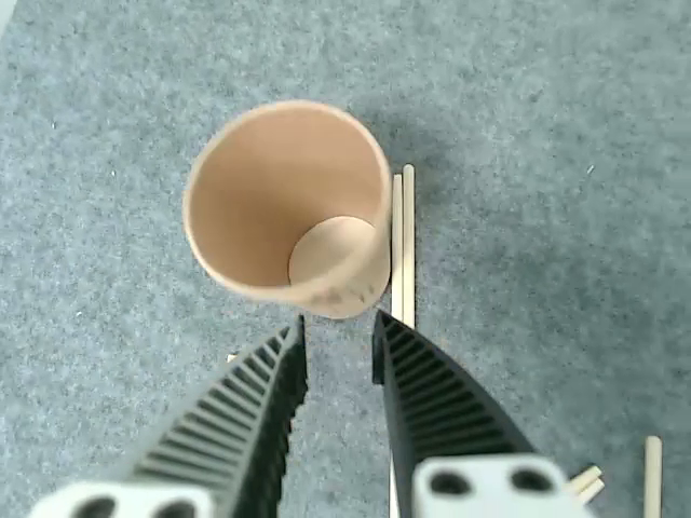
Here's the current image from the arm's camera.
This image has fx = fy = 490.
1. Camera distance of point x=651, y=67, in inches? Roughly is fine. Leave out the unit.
11
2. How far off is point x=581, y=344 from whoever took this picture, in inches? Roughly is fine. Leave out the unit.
10
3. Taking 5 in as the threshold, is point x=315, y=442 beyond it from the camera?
yes
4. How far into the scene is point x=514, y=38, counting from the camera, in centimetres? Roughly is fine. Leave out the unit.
28
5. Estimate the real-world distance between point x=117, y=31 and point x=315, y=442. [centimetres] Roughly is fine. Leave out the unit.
28
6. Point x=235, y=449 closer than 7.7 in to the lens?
yes
